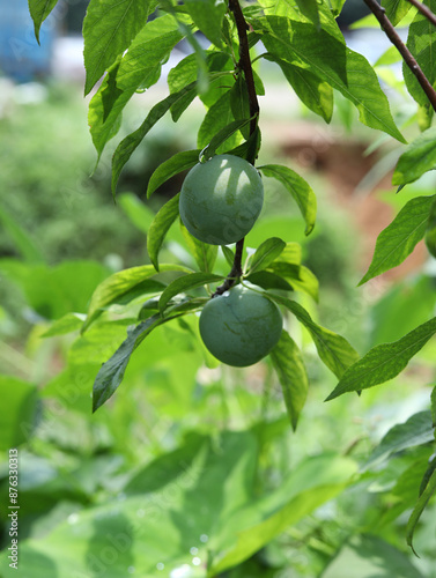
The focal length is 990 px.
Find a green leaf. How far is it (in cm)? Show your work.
Pixel: (330, 66)
Edge pixels: (266, 16), (404, 139)
Apparent size = √((404 − 266)² + (139 − 16)²) = 185 px
Physical size ≈ 9.1 cm
Depth = focal length × physical size ÷ apparent size = 990 × 9.1 ÷ 185 = 48.7 cm
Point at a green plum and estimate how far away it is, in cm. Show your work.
Pixel: (221, 199)
Edge pixels: (201, 239), (242, 158)
Apparent size = √((242 − 201)² + (239 − 158)²) = 91 px
Physical size ≈ 4.4 cm
Depth = focal length × physical size ÷ apparent size = 990 × 4.4 ÷ 91 = 47.9 cm
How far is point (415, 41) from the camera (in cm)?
52.7
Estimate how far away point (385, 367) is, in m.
0.51
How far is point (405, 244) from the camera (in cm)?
52.0
